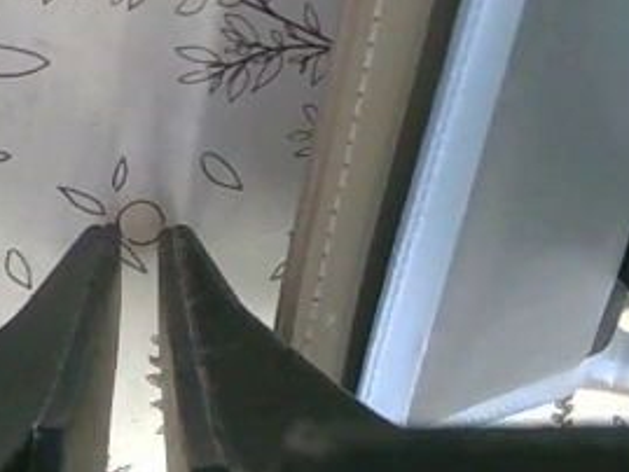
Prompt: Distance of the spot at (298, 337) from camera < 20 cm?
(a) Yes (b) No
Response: a

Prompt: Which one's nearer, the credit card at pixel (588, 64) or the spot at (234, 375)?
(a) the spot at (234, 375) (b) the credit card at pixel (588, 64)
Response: a

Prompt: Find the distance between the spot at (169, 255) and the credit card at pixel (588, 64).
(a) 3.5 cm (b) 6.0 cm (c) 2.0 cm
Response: b

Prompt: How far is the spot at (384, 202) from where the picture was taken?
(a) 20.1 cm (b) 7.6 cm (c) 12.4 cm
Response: c

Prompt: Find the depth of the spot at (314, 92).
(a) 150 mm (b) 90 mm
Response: a

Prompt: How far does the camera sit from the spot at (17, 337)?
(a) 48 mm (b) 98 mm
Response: b

